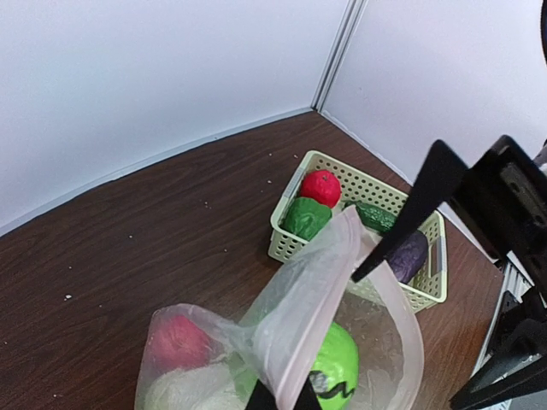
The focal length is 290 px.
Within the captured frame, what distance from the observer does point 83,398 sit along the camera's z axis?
248mm

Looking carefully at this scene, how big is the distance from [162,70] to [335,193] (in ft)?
1.238

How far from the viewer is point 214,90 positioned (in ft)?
1.795

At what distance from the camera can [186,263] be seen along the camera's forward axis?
41.1 cm

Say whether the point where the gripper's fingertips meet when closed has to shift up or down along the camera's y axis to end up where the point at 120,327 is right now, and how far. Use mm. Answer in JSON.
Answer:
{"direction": "down", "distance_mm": 98}

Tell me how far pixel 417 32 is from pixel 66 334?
0.893m

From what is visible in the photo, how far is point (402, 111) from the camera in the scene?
2.184 feet

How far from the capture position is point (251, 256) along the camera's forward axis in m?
0.447

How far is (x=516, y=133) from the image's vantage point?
0.475m

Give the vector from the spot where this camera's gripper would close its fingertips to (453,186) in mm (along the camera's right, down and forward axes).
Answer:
(71, -64, 12)

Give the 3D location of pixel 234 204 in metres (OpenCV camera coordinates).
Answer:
(-0.081, -0.017, 0.506)

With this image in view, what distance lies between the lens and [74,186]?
44.3 centimetres

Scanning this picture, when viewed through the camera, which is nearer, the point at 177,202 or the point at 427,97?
the point at 177,202

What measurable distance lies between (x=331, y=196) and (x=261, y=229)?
0.134 meters

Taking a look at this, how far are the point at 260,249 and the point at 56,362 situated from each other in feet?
1.160

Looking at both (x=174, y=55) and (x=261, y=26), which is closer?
(x=174, y=55)

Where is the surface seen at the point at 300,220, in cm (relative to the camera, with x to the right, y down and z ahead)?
(3.0, 1.0, 43.4)

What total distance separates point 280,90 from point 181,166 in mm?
336

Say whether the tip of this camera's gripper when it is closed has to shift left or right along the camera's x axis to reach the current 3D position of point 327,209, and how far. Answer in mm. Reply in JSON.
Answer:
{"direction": "right", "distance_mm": 75}

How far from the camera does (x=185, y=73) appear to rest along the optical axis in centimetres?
47.1

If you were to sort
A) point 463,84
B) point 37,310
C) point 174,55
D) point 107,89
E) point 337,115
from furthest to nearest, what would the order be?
point 337,115 > point 463,84 > point 174,55 > point 107,89 > point 37,310

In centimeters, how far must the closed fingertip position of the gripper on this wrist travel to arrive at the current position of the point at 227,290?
32.3

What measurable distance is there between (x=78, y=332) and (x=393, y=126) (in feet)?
2.639

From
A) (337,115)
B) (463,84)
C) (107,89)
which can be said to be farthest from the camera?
(337,115)

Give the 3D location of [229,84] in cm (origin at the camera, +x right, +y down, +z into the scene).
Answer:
(-10.8, -27.6, 56.3)

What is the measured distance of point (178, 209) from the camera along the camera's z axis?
1.537 feet
